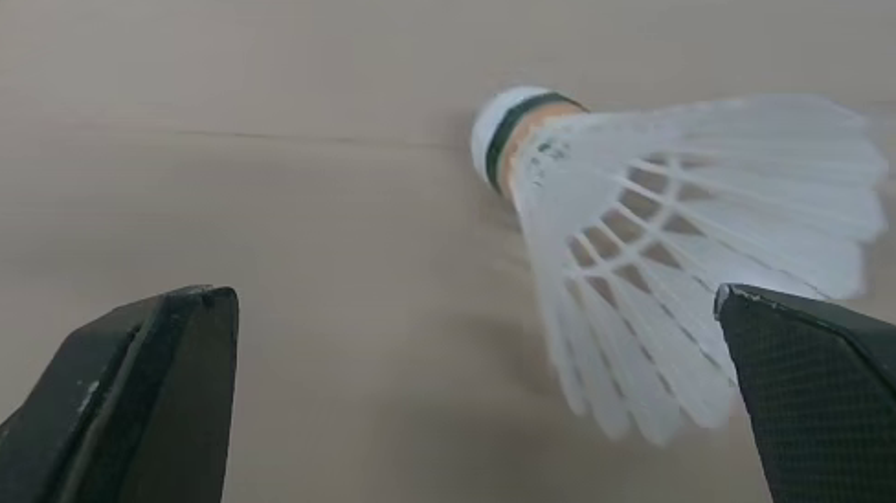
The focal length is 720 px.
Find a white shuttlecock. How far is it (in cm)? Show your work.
Position in the image: (649, 208)
Edges: (531, 264), (863, 273)
Size in pixels = sqrt((863 - 531)^2 + (273 - 264)^2) = 332 px
Actual size: about 6.3 cm
Distance = focal length * actual size / size in pixels = 720 * 6.3 / 332 = 13.7 cm
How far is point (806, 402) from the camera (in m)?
0.080
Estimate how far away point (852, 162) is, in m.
0.143
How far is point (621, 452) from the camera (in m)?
0.114
